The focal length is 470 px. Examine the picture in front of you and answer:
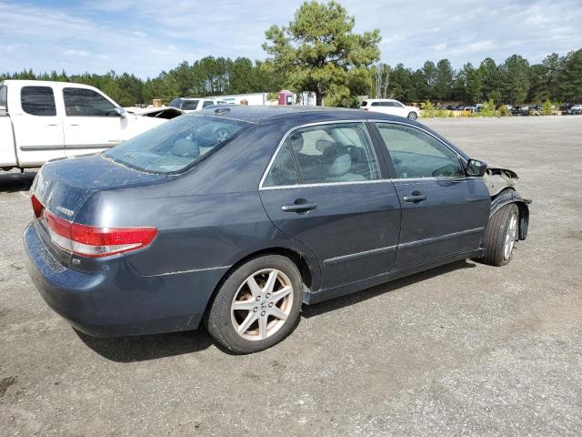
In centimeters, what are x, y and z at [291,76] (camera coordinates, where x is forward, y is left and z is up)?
(4234, -4, 1292)

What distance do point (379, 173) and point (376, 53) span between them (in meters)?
44.2

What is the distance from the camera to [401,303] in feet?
12.7

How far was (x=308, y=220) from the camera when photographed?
306 centimetres

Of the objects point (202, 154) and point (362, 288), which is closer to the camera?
point (202, 154)

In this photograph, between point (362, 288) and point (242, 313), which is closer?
point (242, 313)

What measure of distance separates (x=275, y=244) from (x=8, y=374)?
1752mm

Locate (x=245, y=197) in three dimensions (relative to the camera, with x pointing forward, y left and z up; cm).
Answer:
(282, 28, 13)

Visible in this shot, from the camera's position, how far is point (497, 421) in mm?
2436

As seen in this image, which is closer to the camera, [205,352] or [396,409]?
[396,409]

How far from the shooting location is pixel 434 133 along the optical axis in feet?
13.5

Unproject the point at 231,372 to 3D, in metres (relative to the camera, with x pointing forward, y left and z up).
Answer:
(2.83, 0.36, -0.93)

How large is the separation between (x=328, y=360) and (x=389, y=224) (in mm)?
1142

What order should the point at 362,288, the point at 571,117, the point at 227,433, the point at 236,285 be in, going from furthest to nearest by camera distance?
the point at 571,117 → the point at 362,288 → the point at 236,285 → the point at 227,433

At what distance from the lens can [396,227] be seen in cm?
359

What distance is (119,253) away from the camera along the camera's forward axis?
8.07 feet

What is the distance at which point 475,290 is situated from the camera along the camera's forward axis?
4.18 metres

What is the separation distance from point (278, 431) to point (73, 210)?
1.60m

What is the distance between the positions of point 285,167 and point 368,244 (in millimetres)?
893

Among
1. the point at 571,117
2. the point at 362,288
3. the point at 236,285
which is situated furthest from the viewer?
the point at 571,117

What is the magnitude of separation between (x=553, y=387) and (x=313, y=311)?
5.52 feet

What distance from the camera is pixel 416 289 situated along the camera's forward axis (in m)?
4.16

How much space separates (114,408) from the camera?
8.12 feet
